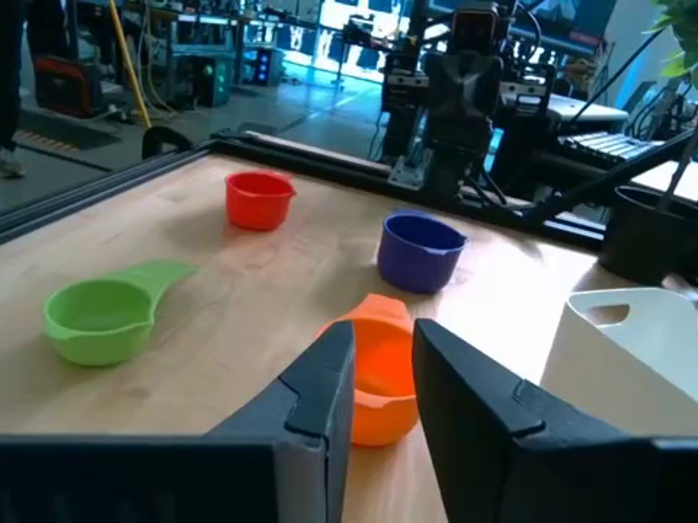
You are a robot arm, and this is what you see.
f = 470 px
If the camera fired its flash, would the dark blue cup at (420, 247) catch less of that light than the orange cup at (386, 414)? yes
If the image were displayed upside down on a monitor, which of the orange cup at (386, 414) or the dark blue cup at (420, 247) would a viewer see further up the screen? the orange cup
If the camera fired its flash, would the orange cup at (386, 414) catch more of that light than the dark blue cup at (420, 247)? yes
